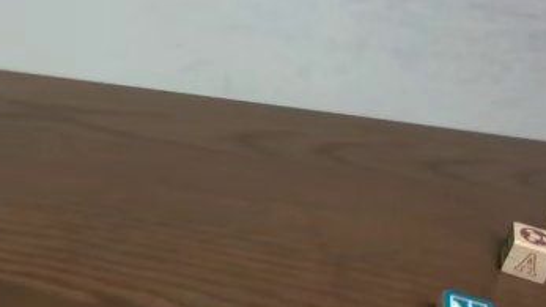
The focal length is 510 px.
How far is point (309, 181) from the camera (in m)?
0.474
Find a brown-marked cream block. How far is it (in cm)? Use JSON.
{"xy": [529, 255], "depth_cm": 37.0}
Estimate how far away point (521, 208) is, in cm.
46.7
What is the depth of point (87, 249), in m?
0.367
